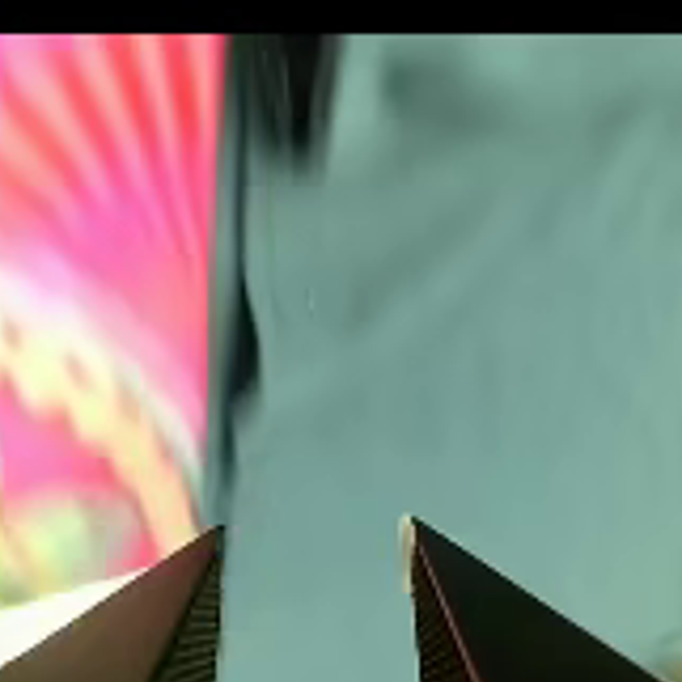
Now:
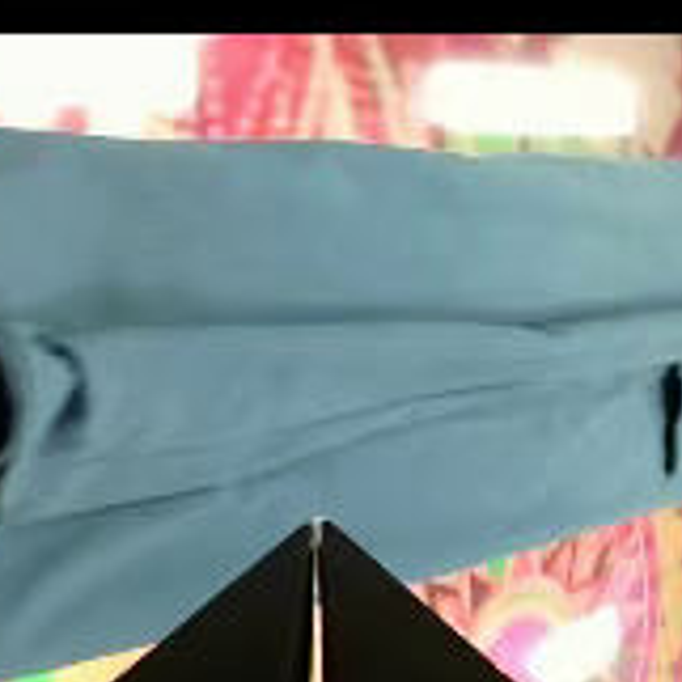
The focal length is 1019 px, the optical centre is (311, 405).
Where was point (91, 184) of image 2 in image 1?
out of view
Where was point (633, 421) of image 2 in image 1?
out of view
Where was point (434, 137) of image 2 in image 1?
out of view
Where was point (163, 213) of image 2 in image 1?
out of view
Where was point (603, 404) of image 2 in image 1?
out of view
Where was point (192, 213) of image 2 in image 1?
out of view
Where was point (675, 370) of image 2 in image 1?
out of view
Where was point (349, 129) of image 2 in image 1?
out of view
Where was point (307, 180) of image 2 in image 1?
out of view
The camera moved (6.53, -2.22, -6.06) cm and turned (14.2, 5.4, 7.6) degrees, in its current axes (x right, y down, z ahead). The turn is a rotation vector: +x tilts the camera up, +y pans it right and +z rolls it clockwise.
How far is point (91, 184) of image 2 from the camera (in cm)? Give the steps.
Match in image 1: out of view, so can't triangulate
Depth by eye ≈ 30.1 cm
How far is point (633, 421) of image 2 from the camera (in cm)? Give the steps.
Match in image 1: out of view, so can't triangulate
Depth by eye ≈ 54.1 cm
